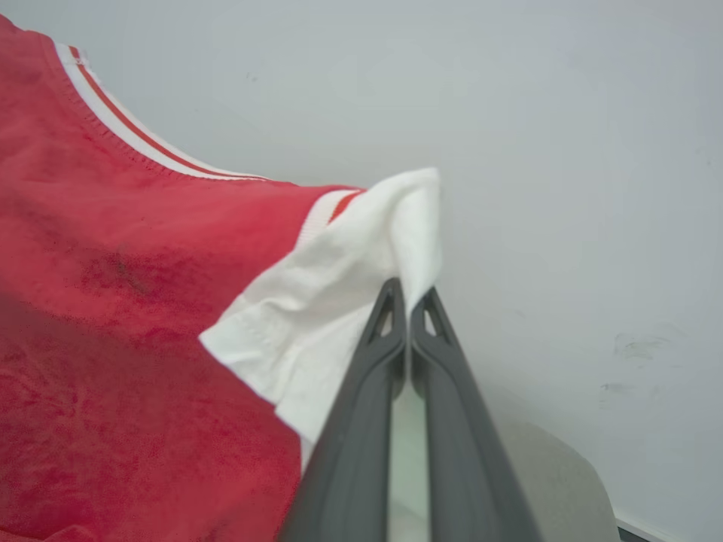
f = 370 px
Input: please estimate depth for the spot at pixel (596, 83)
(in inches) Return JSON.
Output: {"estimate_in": 16.0}
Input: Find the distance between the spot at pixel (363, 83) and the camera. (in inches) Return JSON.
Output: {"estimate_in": 20.5}
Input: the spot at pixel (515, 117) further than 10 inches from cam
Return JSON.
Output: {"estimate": true}
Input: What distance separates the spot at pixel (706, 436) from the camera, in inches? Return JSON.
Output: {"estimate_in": 21.6}
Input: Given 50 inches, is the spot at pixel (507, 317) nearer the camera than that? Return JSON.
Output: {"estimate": true}
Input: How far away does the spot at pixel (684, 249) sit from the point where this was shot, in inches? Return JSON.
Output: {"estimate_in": 17.4}
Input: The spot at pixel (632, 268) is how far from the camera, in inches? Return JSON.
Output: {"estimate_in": 18.9}
